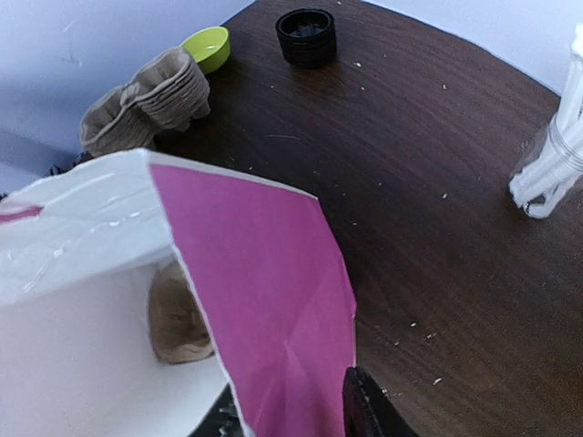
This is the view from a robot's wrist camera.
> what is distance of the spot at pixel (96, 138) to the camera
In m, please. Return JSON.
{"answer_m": 0.370}
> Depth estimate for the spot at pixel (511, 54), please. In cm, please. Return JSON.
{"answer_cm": 37.1}
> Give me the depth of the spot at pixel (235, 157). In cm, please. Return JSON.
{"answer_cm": 42.7}
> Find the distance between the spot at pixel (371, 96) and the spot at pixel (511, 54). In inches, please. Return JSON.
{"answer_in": 10.4}
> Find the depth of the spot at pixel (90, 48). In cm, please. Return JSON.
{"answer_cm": 47.4}
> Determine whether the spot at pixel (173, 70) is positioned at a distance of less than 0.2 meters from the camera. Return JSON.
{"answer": false}
